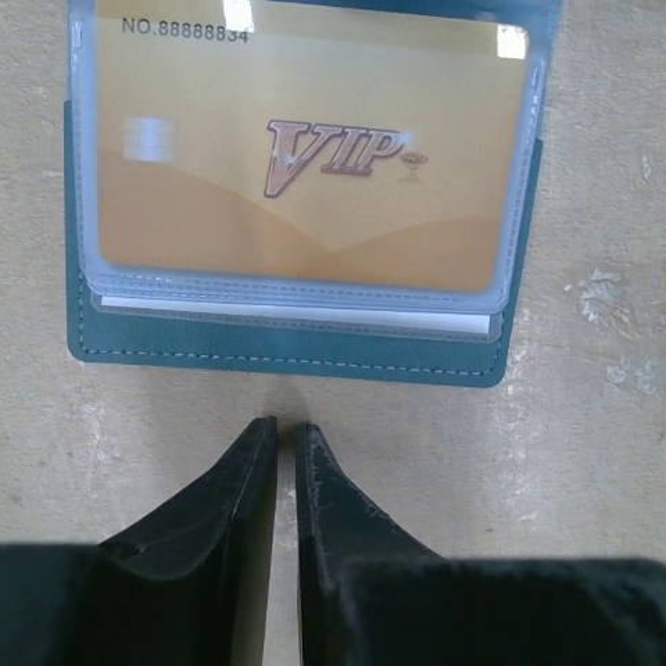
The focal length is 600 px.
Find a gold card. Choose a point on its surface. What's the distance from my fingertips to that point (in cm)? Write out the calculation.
Where the fingertips would meet: at (285, 436), depth ≈ 14.8 cm
Gold card: at (305, 124), depth ≈ 12.1 cm
Forward = object depth - fingertip depth = 12.1 - 14.8 = -2.7 cm
Right of the fingertips ≈ 0.6 cm
Down from the fingertips ≈ -6.8 cm
Distance = sqrt(forward^2 + right^2 + down^2) = sqrt((-2.7)^2 + 0.6^2 + (-6.8)^2) = 7.3 cm
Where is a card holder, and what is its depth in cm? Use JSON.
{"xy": [122, 339], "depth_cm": 14.0}
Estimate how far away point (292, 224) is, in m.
0.127
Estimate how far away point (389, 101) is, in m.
0.120
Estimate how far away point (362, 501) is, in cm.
9.4
